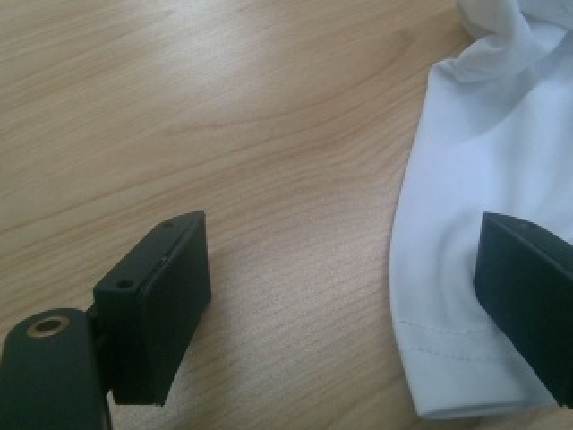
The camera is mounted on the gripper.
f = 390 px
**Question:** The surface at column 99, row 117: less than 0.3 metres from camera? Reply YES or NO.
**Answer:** YES

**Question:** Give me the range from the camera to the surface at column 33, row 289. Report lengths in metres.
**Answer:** Close to 0.108 metres.

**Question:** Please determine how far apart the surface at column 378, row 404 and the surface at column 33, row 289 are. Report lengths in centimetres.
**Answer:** That's roughly 9.5 centimetres.

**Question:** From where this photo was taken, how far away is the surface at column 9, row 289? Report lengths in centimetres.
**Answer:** 10.8 centimetres, roughly.

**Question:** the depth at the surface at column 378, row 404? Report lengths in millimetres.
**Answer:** About 91 millimetres.

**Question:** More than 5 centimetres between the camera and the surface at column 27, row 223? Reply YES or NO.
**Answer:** YES

